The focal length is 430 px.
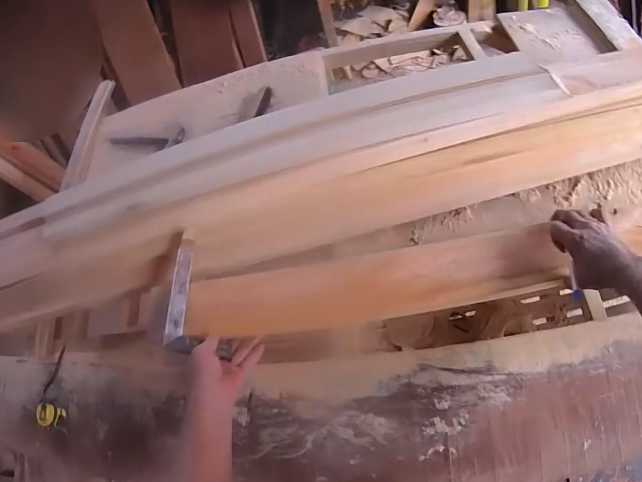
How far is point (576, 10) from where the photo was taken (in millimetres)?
903

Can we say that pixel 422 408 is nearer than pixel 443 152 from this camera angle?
Yes

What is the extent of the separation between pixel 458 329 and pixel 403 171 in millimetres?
440

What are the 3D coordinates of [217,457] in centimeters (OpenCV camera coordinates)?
(-12.0, 25.0, 43.7)

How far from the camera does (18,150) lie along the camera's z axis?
1924 millimetres

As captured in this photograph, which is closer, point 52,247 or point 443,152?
point 443,152

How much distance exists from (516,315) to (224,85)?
960 millimetres

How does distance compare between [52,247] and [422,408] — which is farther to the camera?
[52,247]

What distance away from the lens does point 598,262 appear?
1.452 feet

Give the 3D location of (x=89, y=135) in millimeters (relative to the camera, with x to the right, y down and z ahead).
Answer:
(-703, -314, 1121)

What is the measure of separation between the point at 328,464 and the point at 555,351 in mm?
367

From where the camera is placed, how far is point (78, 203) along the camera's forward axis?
760 millimetres

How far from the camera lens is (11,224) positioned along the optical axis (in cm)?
81.3

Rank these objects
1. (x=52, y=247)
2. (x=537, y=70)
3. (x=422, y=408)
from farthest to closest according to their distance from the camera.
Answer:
(x=52, y=247) > (x=537, y=70) > (x=422, y=408)

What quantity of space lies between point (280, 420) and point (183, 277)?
10.68 inches

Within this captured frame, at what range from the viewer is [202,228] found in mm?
726

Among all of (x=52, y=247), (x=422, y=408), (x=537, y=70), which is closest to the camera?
(x=422, y=408)

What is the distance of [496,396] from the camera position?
21.19 inches

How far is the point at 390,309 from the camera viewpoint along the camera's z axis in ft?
2.185

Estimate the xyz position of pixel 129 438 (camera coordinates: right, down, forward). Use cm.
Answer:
(-32.0, 33.0, 60.4)

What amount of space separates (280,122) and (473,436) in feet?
1.888

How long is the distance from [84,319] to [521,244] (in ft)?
3.014

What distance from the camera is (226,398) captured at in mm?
509
